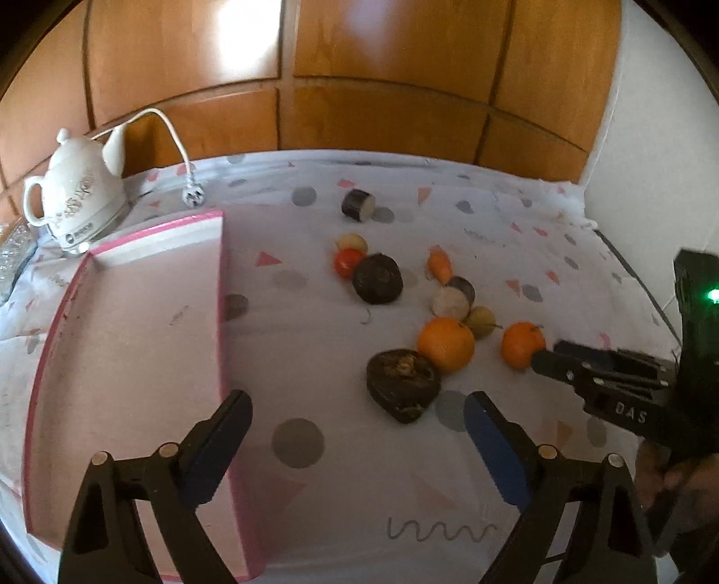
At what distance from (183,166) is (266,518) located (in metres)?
0.482

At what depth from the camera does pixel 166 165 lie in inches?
14.06

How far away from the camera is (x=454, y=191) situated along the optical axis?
1.180 ft

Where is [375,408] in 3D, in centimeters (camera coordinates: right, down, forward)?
(1.2, 6.0, 16.6)

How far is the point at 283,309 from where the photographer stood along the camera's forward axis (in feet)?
0.690

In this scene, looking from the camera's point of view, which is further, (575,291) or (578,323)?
(575,291)

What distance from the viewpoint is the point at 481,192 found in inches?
14.48

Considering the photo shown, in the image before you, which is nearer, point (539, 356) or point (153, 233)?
point (539, 356)

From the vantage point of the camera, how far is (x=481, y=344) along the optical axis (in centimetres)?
20.9

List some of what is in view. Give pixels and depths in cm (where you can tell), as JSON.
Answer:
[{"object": "white kettle", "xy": [77, 199]}, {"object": "pink tray", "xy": [134, 342], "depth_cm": 16.8}]

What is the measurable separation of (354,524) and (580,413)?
0.660ft

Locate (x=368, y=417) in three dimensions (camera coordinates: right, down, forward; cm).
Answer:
(0.7, 6.4, 16.1)

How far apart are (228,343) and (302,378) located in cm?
6.1

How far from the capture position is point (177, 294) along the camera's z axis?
8.05 inches

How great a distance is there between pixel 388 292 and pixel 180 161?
44.5 centimetres

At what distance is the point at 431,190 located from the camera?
0.349 m

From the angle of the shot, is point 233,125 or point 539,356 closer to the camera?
point 539,356

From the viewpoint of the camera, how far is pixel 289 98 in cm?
33.9
